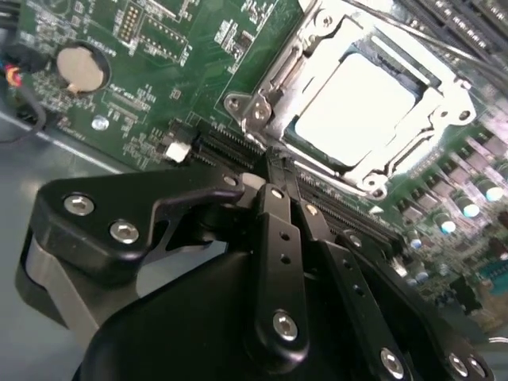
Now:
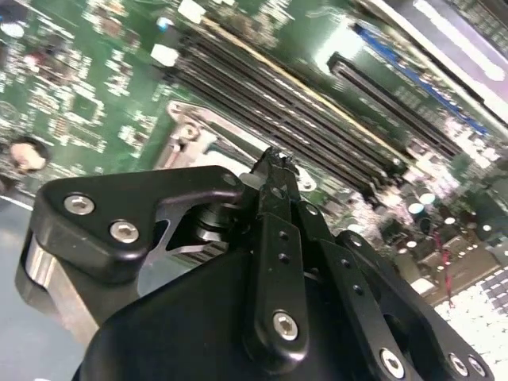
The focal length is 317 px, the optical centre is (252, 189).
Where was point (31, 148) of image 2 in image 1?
[86, 58]
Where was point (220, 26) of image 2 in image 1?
out of view
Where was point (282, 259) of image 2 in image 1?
on the gripper
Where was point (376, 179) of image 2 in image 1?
out of view
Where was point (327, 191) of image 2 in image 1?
[487, 125]
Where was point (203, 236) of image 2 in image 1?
moved
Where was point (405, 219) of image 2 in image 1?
out of view
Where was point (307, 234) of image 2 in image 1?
on the gripper
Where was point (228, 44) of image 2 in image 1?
out of view
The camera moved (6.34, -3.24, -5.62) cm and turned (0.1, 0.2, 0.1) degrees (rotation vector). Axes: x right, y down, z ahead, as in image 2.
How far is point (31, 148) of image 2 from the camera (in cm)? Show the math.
Same point in image 1: (86, 58)
Lens distortion: small
Corrected for the turn = (86, 58) rotated by (-0.1, -0.2, -0.1) degrees = (84, 59)
Disparity in y = 59 - 148 = -89 px
Pixels from centre = 59 - 189 = -130 px
Depth = (focal length * move down - pixels from centre * move ahead) / disparity = (317 * (-3.24) - (-130) * (-5.62)) / (-89) = (-1027.08 - 730.6) / (-89) = -1757.68 / (-89) = 19.7 cm
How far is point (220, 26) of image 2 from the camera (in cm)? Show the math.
Same point in image 1: out of view, so can't triangulate
Depth ≈ 14.6 cm
